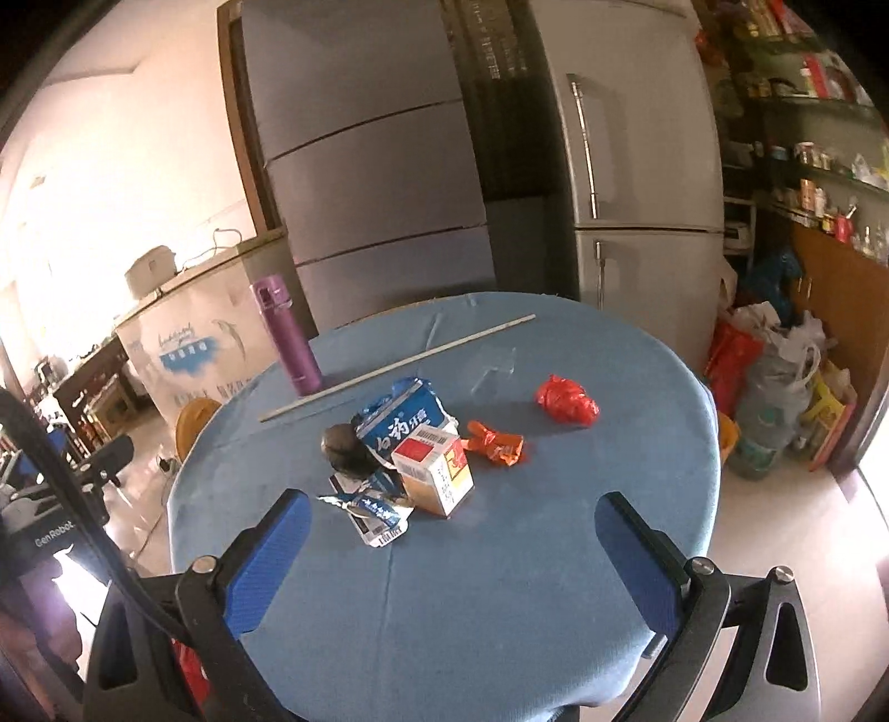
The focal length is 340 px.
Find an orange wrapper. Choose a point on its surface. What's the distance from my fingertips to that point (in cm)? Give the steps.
Where the fingertips would meet: pixel (452, 487), depth ≈ 12.9 cm
Orange wrapper: pixel (498, 442), depth ≈ 38.5 cm
Forward = object depth - fingertip depth = 38.5 - 12.9 = 25.6 cm
Right of the fingertips ≈ 5.4 cm
Down from the fingertips ≈ 2.0 cm
Straight-line distance = √(forward² + right² + down²) = √(25.6² + 5.4² + 2.0²) = 26.2 cm
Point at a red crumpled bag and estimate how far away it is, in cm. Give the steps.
Position in the image: (567, 400)
Edges: (552, 419), (583, 387)
Apparent size = √((583 - 552)² + (419 - 387)²) = 45 px
True size ≈ 5.6 cm
Depth = focal length × true size / apparent size = 340 × 5.6 / 45 = 42.3 cm
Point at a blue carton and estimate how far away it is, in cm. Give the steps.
Position in the image: (403, 422)
Edges: (366, 447), (435, 393)
Apparent size = √((435 - 366)² + (447 - 393)²) = 88 px
True size ≈ 9.5 cm
Depth = focal length × true size / apparent size = 340 × 9.5 / 88 = 36.7 cm
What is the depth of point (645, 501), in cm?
29.9
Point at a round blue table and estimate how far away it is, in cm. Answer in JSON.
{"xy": [500, 583], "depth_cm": 26.6}
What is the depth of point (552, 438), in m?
0.400
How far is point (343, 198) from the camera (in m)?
0.782
